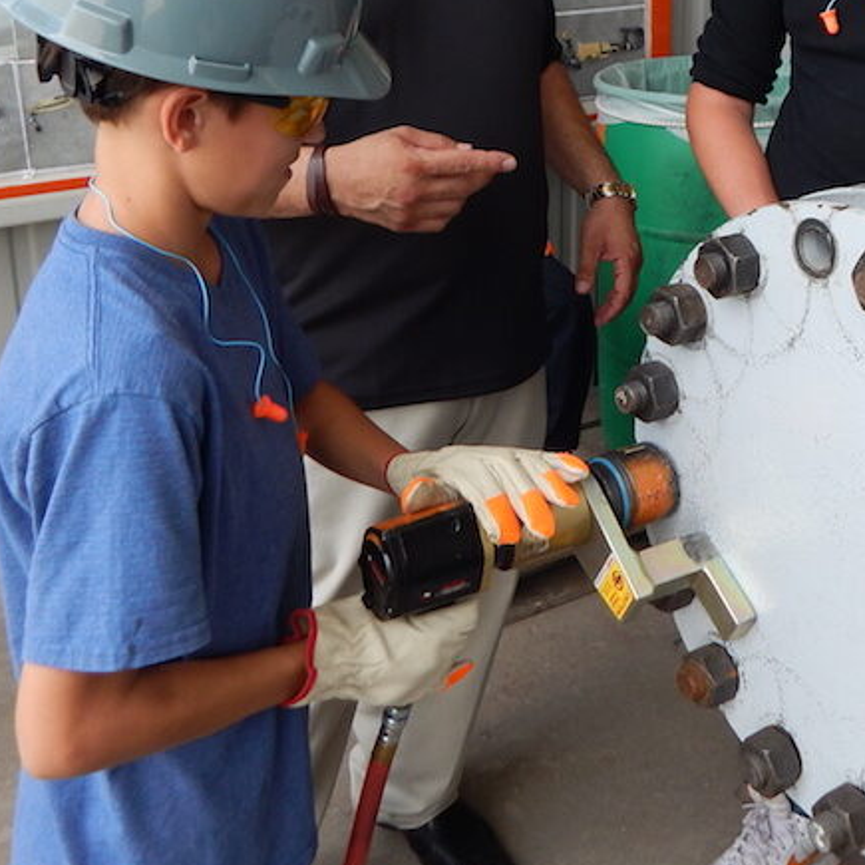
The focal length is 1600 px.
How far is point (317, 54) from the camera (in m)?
1.162
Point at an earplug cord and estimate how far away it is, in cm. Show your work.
Location: (205, 307)
Endpoints: (98, 179), (293, 408)
Size in the image = sqrt((293 - 98)**2 + (408 - 179)**2) = 301 px
True size ~ 23.7 cm
Distance from the camera = focal length * true size / size in the image = 1600 * 23.7 / 301 = 126.0 cm
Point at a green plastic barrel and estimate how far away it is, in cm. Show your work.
Location: (661, 197)
Endpoints: (621, 444), (673, 58)
Size in the image = sqrt((673 - 621)**2 + (444 - 58)**2) = 389 px
True size ~ 61.6 cm
Distance from the camera = focal length * true size / size in the image = 1600 * 61.6 / 389 = 253.4 cm
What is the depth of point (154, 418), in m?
1.109
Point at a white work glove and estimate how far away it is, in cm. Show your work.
Location: (492, 486)
Endpoints: (384, 474), (583, 496)
Size in the image = sqrt((583 - 384)**2 + (496 - 474)**2) = 200 px
True size ~ 16.0 cm
Distance from the camera = focal length * true size / size in the image = 1600 * 16.0 / 200 = 128.0 cm
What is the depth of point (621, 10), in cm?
284.6
